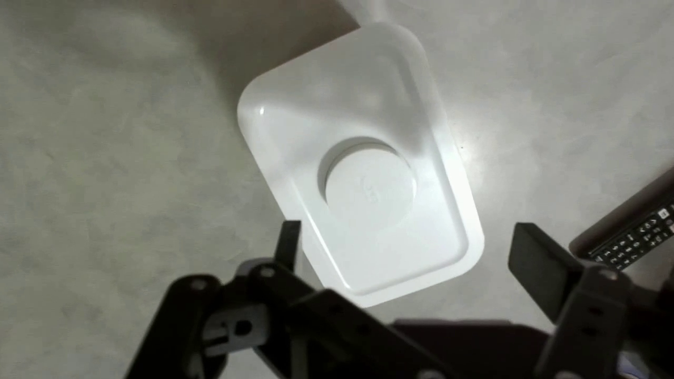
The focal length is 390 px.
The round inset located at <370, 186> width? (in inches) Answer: Somewhere near 2.1 in.
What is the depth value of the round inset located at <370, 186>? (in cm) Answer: 22.2 cm from the camera.
